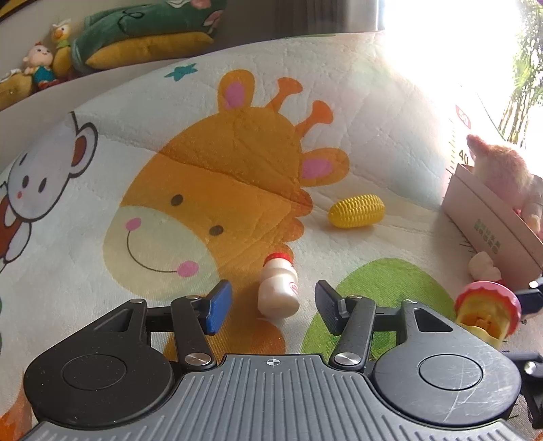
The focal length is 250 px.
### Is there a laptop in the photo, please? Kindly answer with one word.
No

### Along the viewing direction, how far away is the point @ (489, 221)? A rough figure will do. Write numbers in words.
twenty centimetres

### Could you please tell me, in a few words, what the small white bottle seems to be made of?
Smooth plastic

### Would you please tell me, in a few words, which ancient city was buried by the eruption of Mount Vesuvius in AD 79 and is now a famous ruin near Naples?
Pompeii

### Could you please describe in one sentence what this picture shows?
A black gripper is positioned near a small white bottle with a red top on a colourful mat printed with a cartoon giraffe, with a few toys and other objects around it.

